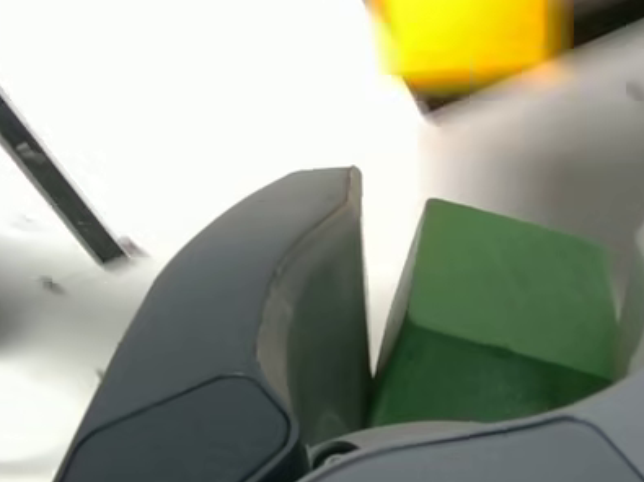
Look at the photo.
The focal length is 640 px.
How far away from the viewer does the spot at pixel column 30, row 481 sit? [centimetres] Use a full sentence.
The spot at pixel column 30, row 481 lies at roughly 47.0cm from the camera.
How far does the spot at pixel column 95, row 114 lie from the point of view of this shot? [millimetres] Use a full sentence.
The spot at pixel column 95, row 114 has a depth from the camera of 286mm.
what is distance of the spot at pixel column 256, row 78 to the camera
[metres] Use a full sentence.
The z-distance from the camera to the spot at pixel column 256, row 78 is 0.256m.
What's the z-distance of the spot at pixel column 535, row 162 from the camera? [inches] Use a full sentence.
The z-distance from the camera to the spot at pixel column 535, row 162 is 9.5in.
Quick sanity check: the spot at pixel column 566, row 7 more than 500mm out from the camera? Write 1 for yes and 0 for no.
0
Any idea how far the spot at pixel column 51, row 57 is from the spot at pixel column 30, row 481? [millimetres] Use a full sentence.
The distance from the spot at pixel column 51, row 57 to the spot at pixel column 30, row 481 is 331mm.
